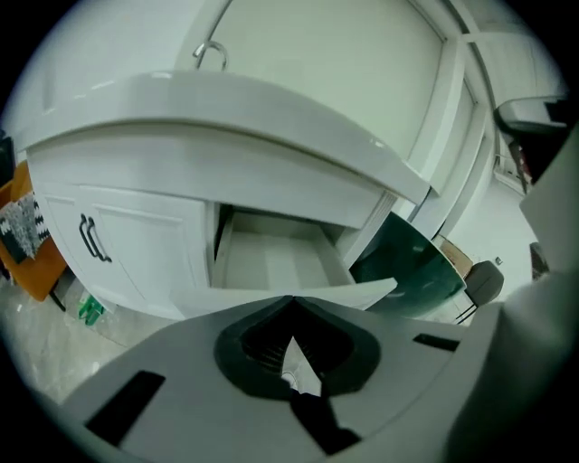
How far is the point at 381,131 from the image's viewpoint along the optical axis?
70.6 centimetres

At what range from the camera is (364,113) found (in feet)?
2.059

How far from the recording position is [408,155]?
83.3 cm

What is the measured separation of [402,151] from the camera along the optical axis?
811 mm

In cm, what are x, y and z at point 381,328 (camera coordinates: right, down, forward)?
(4.1, 4.5, 4.7)

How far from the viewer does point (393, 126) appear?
68.5cm

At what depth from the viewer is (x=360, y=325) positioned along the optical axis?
0.053 meters

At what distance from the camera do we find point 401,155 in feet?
2.735

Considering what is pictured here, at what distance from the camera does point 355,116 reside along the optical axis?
63.6 centimetres

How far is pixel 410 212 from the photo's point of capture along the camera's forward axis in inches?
39.29
